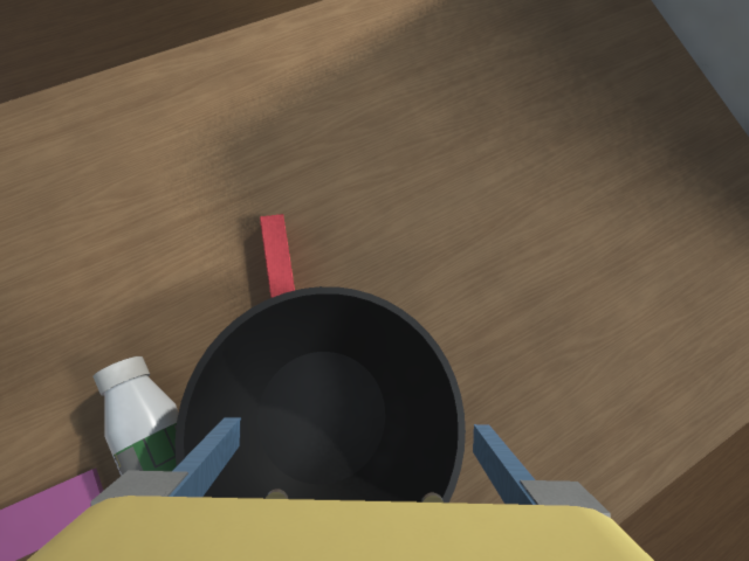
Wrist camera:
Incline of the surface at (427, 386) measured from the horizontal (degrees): 74
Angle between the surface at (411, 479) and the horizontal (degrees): 68
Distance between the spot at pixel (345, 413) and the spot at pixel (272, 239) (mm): 140
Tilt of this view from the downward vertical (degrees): 16
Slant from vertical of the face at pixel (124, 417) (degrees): 71
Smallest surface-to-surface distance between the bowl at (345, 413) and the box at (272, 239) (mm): 22
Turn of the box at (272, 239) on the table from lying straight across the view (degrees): 79
